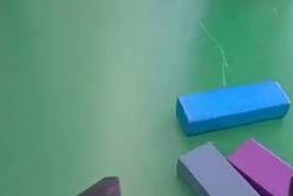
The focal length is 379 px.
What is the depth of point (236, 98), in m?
0.26
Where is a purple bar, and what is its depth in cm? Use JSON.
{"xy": [269, 172], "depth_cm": 21.8}
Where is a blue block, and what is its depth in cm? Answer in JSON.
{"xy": [232, 107], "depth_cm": 25.3}
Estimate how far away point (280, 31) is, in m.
0.34
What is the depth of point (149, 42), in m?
0.32
